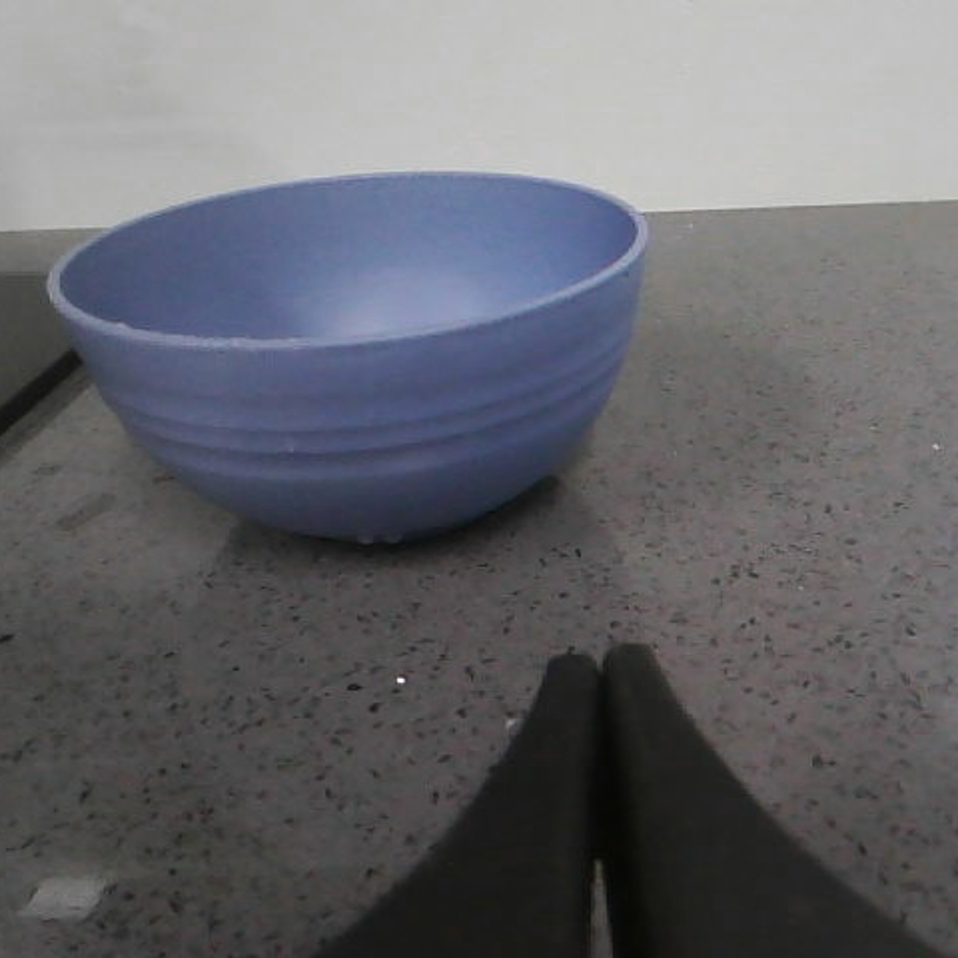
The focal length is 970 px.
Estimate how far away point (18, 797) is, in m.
0.19
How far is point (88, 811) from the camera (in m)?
0.18
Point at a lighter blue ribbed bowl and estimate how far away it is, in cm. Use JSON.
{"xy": [360, 350], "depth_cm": 18.1}
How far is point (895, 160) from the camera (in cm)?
55.1
